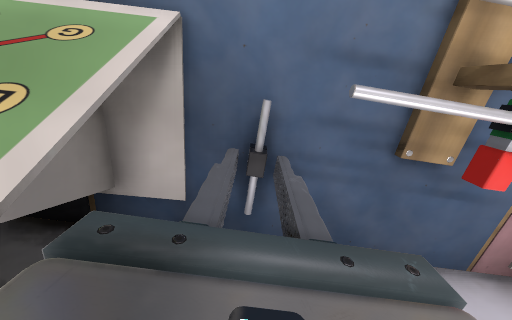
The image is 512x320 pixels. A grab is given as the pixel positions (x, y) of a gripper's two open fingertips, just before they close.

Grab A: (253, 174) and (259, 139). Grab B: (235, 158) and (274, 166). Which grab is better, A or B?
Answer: B

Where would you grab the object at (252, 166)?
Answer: [[237, 154], [274, 160]]

